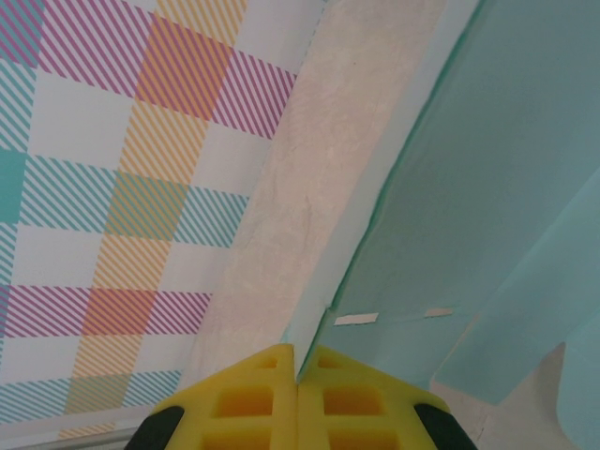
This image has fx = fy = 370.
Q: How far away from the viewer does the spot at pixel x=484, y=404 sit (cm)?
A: Around 21.6 cm.
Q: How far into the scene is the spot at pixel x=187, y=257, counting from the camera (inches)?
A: Depth: 21.0 in.
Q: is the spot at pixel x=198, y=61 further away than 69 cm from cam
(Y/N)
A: N
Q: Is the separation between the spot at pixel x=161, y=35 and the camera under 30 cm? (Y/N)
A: N
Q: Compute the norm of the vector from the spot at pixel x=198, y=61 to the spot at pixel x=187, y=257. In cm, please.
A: About 26.5 cm, straight-line.
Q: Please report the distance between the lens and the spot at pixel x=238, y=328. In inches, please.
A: Looks like 18.9 in.
